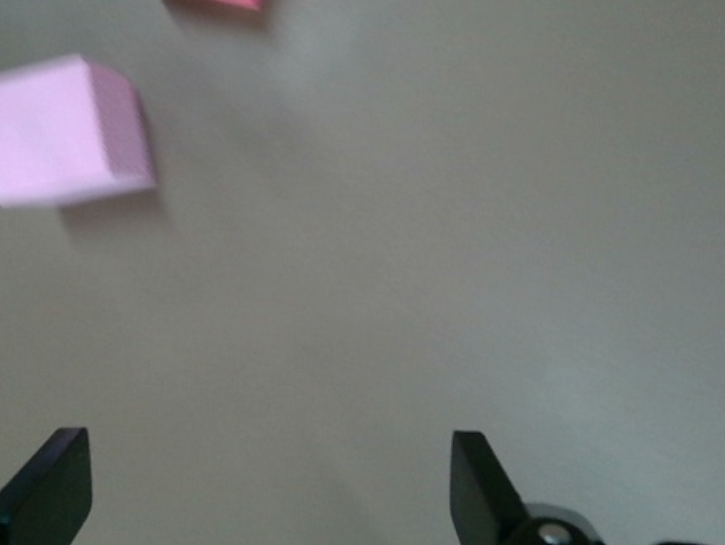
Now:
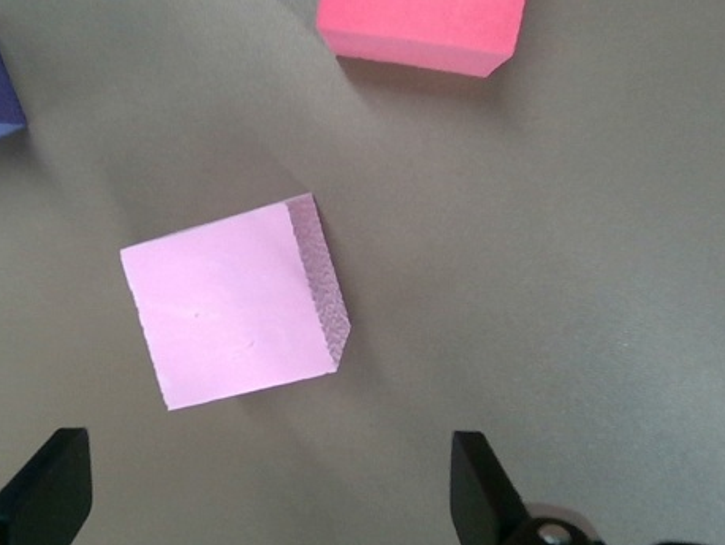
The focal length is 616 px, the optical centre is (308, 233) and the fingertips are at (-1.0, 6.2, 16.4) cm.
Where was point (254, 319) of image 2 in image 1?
[57, 137]
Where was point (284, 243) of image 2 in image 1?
[79, 84]
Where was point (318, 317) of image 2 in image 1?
[102, 141]
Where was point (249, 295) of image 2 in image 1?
[55, 120]
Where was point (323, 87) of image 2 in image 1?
[144, 7]
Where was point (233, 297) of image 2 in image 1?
[45, 121]
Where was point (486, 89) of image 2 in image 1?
[260, 22]
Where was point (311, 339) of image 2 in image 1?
[93, 153]
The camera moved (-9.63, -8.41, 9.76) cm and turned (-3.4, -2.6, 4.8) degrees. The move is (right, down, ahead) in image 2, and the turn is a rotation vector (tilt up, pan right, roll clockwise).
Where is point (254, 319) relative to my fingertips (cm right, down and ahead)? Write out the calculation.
In image 1: (57, 137)
Lens distortion: small
Without the rotation = (57, 137) rotated by (3.4, 2.6, -4.8) degrees = (78, 121)
Parallax in y = 121 - 319 = -198 px
Pixels from centre = 121 - 233 = -112 px
Depth = (focal length * move down - pixels from centre * move ahead) / parallax = (616 * (-8.41) - (-112) * 9.76) / (-198) = (-5180.56 - (-1093.12)) / (-198) = -4087.44 / (-198) = 20.6 cm
Right of the camera = (x - centre x) * depth / focal length = (254 - 308) * 20.6 / 616 = -1.8 cm
Down from the camera = (y - centre y) * depth / focal length = (319 - 233) * 20.6 / 616 = 2.9 cm
From the fingertips = (right, down, depth) - fingertips = (-1.8, 2.9, 20.6) - (-1.0, 6.2, 16.4) = (-0.8, -3.3, 4.2) cm
Between the fingers? no
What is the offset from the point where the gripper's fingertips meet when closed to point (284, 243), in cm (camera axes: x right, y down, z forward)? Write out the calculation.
In image 1: (79, 84)
Lens distortion: small
Without the rotation = (79, 84) rotated by (3.4, 2.6, -4.8) degrees = (94, 66)
Parallax in x = 94 - 284 = -190 px
Pixels from centre = 94 - 308 = -214 px
Depth = (focal length * move right - pixels from centre * move ahead) / parallax = (616 * (-9.63) - (-214) * 9.76) / (-190) = (-5932.08 - (-2088.64)) / (-190) = -3843.44 / (-190) = 20.2 cm
Right of the camera = (x - centre x) * depth / focal length = (284 - 308) * 20.2 / 616 = -0.8 cm
Down from the camera = (y - centre y) * depth / focal length = (243 - 233) * 20.2 / 616 = 0.3 cm
From the fingertips = (right, down, depth) - fingertips = (-0.8, 0.3, 20.2) - (-1.0, 6.2, 16.4) = (0.2, -5.9, 3.8) cm
Between the fingers? no
